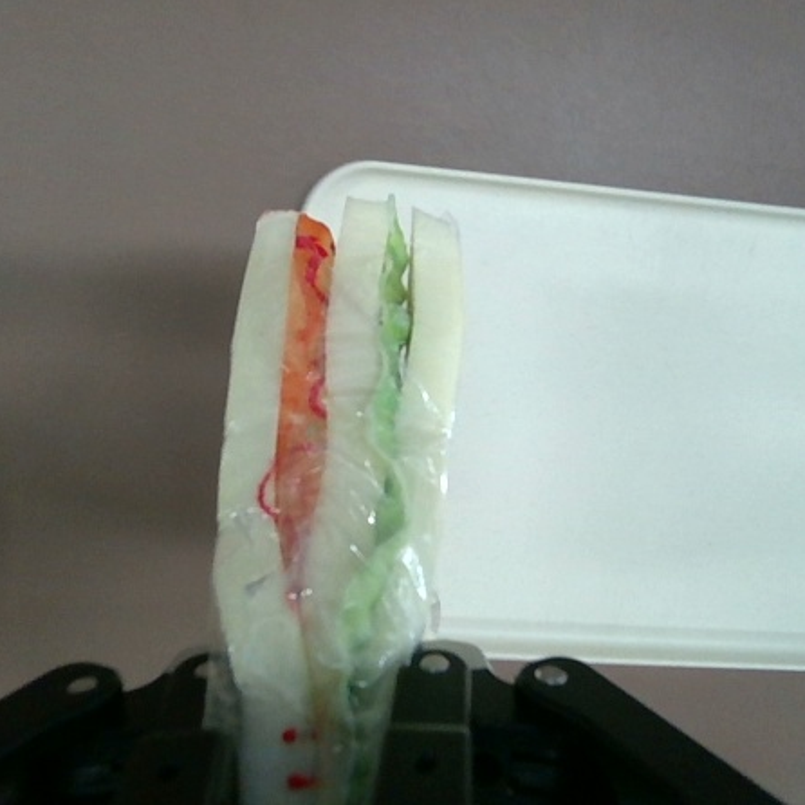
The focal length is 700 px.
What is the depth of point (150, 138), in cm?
33.3
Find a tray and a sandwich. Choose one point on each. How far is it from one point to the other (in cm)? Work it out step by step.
Tray: at (712, 444), depth ≈ 38.8 cm
Sandwich: at (327, 479), depth ≈ 12.3 cm
Offset across the image ≈ 17.7 cm
Depth offset = 38.8 - 12.3 = 26.5 cm
Distance = √(offset across the image² + depth offset²) = √(17.7² + 26.5²) = 31.9 cm
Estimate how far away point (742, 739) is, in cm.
43.8
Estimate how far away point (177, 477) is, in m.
0.375
